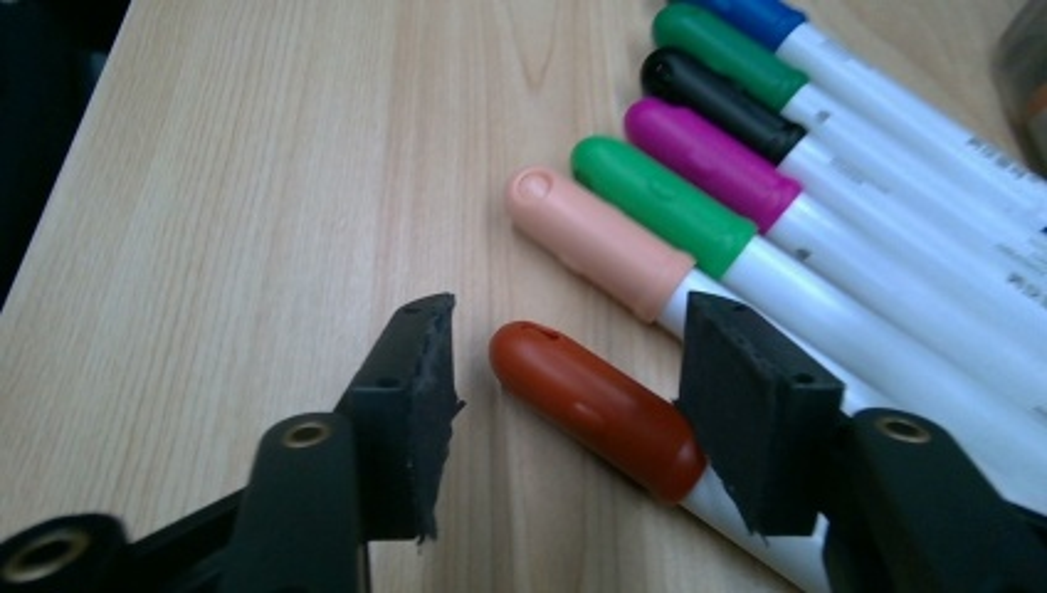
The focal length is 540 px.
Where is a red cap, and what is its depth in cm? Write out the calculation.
Pixel: (579, 391)
Opposite edges: (496, 331), (699, 476)
Span in pixels = sqrt((699 - 496)^2 + (476 - 331)^2) = 249 px
True span ≈ 4.9 cm
Depth = focal length * true span / span in pixels = 540 * 4.9 / 249 = 10.6 cm
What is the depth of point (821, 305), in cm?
11.5
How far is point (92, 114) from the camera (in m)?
0.15
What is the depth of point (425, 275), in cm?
13.0
